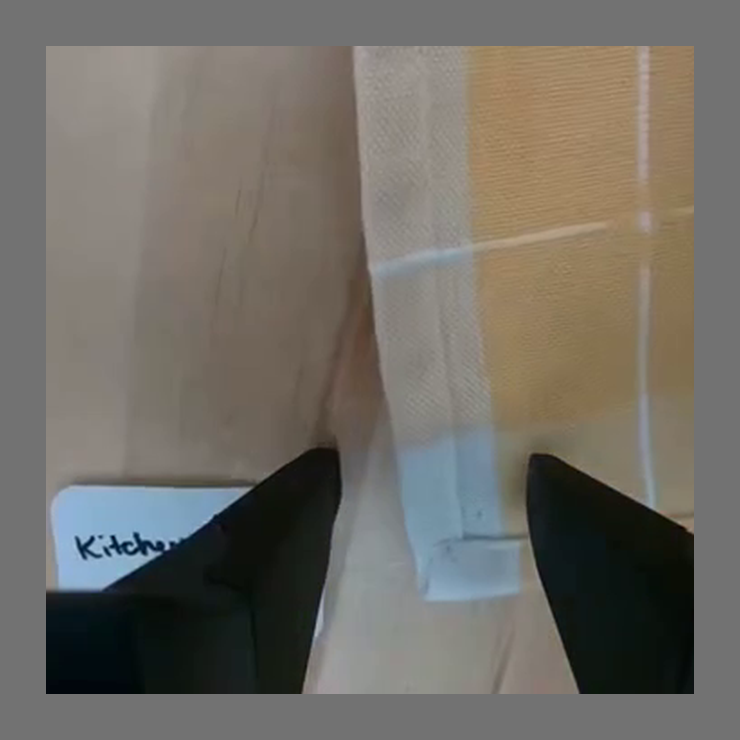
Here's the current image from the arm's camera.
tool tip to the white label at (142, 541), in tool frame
5.3 centimetres to the left, 0.9 centimetres down, 0.9 centimetres back
